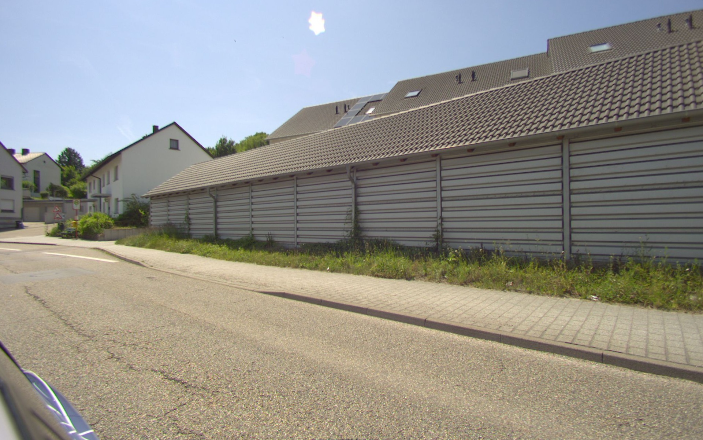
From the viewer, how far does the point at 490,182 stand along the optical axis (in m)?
8.29

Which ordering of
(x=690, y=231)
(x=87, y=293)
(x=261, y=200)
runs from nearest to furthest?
(x=690, y=231) → (x=87, y=293) → (x=261, y=200)

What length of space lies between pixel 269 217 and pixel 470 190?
7854mm

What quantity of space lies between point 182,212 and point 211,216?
296 centimetres

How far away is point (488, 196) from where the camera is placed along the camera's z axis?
8.33m

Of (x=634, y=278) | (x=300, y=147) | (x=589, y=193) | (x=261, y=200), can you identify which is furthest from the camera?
(x=300, y=147)

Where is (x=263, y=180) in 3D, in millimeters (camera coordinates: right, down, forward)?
(-3131, -1412, 13833)

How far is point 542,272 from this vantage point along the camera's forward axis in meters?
6.68

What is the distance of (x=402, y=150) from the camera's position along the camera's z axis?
9.65 metres

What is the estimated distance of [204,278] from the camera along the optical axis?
944cm

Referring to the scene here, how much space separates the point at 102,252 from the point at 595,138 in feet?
66.5

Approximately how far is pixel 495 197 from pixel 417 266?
2314mm

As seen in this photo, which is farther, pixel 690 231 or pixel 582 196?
pixel 582 196

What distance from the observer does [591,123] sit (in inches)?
262

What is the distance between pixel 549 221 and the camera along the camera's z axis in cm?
746

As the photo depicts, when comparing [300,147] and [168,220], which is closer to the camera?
[300,147]

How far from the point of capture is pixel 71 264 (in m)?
13.6

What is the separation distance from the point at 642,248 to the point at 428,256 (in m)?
4.08

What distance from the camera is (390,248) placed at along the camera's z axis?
981 cm

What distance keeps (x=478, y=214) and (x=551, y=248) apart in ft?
5.50

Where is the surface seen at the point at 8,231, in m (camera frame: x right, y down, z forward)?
(-39.18, 1.41, 42.48)

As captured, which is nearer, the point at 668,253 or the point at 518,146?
the point at 668,253

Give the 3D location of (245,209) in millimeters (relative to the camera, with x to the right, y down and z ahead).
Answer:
(-4102, -375, 14871)
